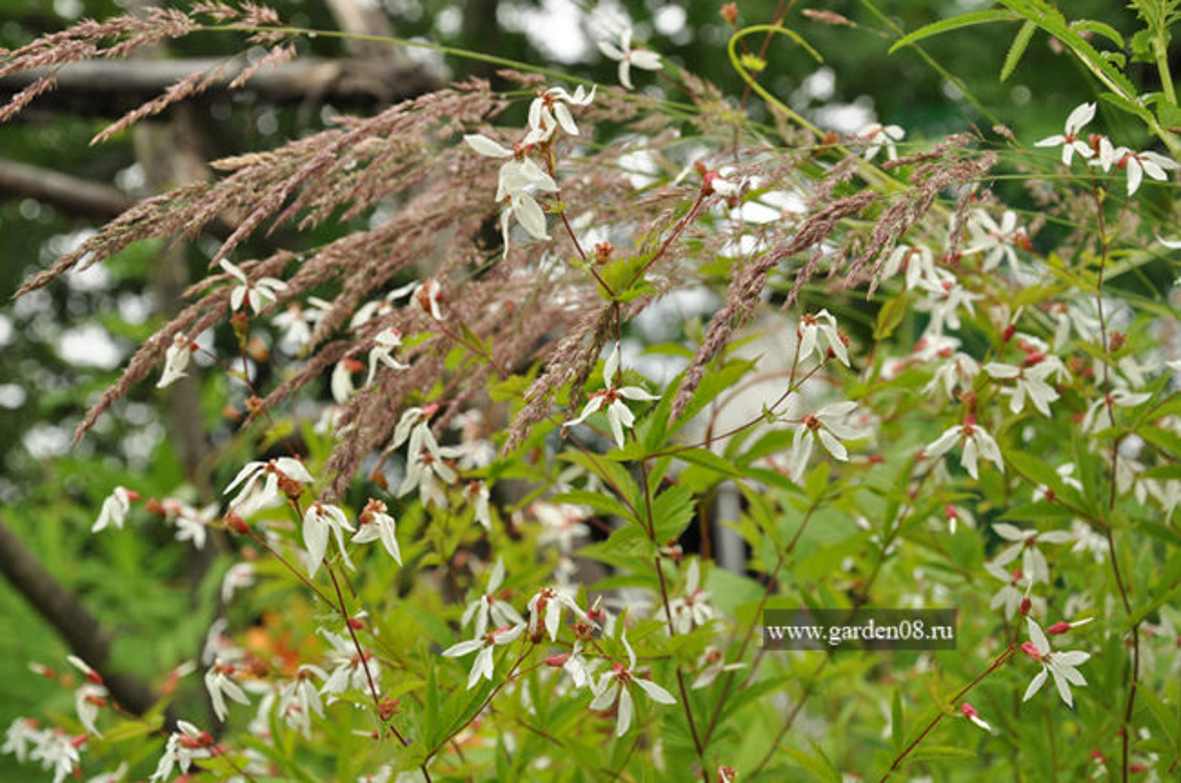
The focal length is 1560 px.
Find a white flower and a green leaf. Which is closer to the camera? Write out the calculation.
White flower: pixel (516, 186), depth ≈ 48.0 cm
Green leaf: pixel (954, 26), depth ≈ 56.6 cm
Compare the depths: 48.0 < 56.6
Answer: white flower
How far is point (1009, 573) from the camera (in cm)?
64.5
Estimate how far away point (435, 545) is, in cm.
66.9
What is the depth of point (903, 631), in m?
0.721
